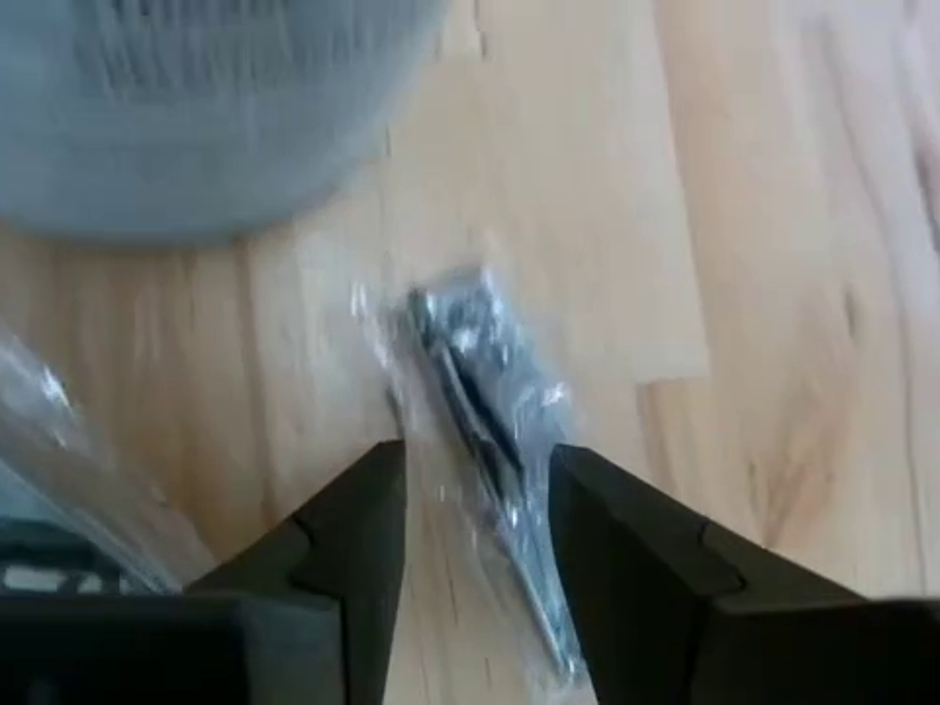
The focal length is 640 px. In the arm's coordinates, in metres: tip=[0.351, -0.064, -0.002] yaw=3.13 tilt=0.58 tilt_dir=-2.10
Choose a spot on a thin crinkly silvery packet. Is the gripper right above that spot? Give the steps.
Thin crinkly silvery packet: pixel (480, 400)
Where the gripper would land: (455, 460)
Gap right in the image: about 0.005 m
Gap up in the image: about 0.011 m
Image right, in the arm's axes = (cos(yaw), sin(yaw)) = (cos(3.13), sin(3.13)) = (-1.000, 0.012)
Image up, in the arm's axes = (-sin(yaw), cos(yaw)) = (-0.012, -1.000)
Move = gap right * image right + gap up * image up = 0.005 * (-1.000, 0.012) + 0.011 * (-0.012, -1.000) = (-0.005, -0.011) m
New position = tip + move = (0.351, -0.064) + (-0.005, -0.011) = (0.346, -0.075) m
Distance to move = sqrt((-0.005)^2 + (-0.011)^2) = 0.012 m
Lined up (within 0.02 m)? 0.012 < 0.02, so yes
